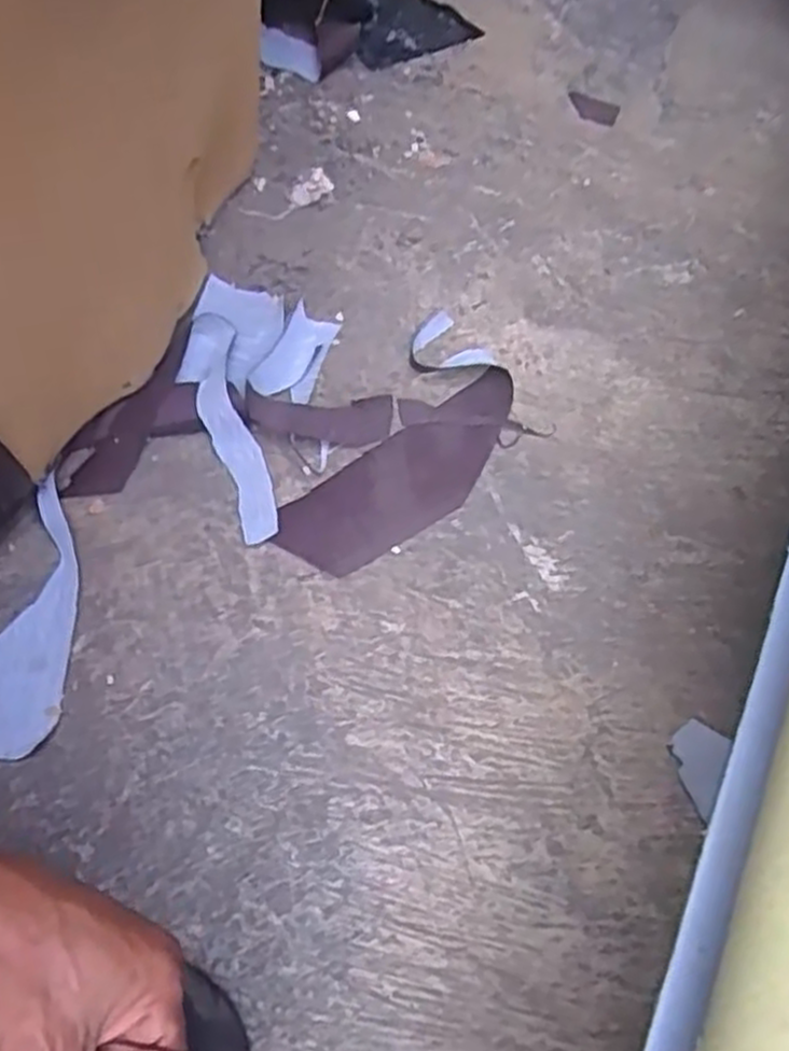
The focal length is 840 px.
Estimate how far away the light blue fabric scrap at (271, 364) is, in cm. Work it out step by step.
Endpoints: (315, 320), (245, 544)
True span ~ 17.2 cm
Span in pixels = sqrt((315 - 245)**2 + (544 - 320)**2) = 235 px
Distance = focal length * true span / span in pixels = 840 * 17.2 / 235 = 61.5 cm
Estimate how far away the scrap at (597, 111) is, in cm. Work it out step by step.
Endpoints: (568, 96), (618, 114)
True span ~ 5.0 cm
Span in pixels = sqrt((618 - 568)**2 + (114 - 96)**2) = 53 px
Distance = focal length * true span / span in pixels = 840 * 5.0 / 53 = 79.2 cm
